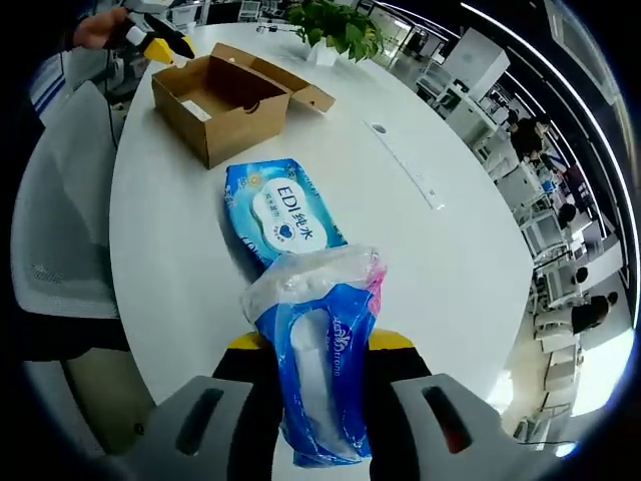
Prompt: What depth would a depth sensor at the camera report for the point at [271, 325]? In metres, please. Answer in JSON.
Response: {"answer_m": 0.076}

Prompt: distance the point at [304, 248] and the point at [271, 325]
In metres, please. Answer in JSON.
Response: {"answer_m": 0.159}

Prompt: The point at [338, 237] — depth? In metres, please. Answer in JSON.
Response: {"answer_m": 0.256}

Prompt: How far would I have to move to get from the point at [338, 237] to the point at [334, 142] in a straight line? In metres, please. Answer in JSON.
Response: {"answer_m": 0.235}

